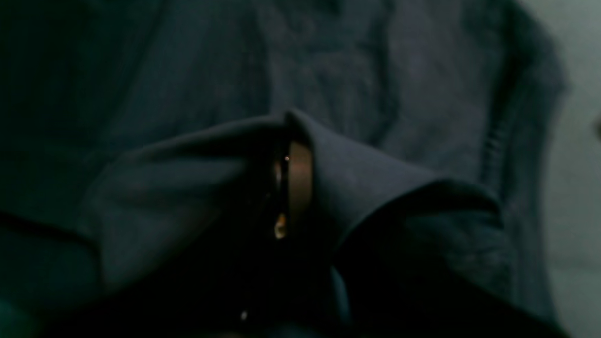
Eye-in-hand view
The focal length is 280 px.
In the actual world, the spot at pixel (590, 263) is how far from the spot at pixel (573, 201), in centimeters?

3.2 centimetres

Estimate the camera's range to the spot at pixel (565, 166). (Unit: centimeters)

14.0 centimetres

what is distance of the spot at pixel (580, 223) to the camera
(Unit: centimeters)

13.8 centimetres

From where this photo was taken, how far away is the spot at pixel (572, 162), in centimeters?

14.1 centimetres

what depth is the spot at pixel (583, 101) at
(Unit: centimeters)

14.5 centimetres

